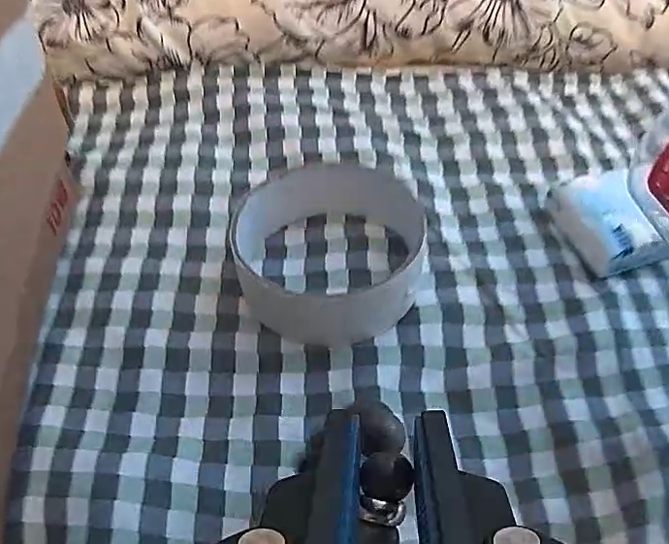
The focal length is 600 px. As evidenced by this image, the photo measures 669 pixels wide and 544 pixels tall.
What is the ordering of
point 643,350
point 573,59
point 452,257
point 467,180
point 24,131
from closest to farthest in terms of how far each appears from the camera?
point 24,131 → point 643,350 → point 452,257 → point 467,180 → point 573,59

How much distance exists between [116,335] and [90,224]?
7.3 cm

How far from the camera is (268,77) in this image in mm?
351

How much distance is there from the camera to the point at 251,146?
318 mm

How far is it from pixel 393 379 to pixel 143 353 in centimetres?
10.1

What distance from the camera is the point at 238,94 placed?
0.339 m

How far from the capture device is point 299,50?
1.168 feet

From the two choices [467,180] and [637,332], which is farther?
[467,180]

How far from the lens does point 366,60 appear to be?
36.8 centimetres

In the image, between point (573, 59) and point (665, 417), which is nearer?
point (665, 417)

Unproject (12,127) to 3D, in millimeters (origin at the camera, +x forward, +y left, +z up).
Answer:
(193, 119, 53)

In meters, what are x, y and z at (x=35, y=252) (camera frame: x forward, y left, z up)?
(0.214, 0.117, 0.008)

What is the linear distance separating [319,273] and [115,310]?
91mm

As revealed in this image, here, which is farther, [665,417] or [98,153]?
[98,153]

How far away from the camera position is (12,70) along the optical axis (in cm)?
19.2

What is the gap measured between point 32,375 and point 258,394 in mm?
95

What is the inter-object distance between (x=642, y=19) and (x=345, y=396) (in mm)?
331

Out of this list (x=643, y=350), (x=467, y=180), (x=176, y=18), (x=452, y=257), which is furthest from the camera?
(x=176, y=18)

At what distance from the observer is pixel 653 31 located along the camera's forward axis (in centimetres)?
35.2

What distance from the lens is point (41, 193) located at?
0.725ft

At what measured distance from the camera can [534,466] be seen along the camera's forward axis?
0.203 m

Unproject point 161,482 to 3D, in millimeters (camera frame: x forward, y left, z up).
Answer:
(192, 61, -72)

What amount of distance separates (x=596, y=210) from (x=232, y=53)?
233 millimetres
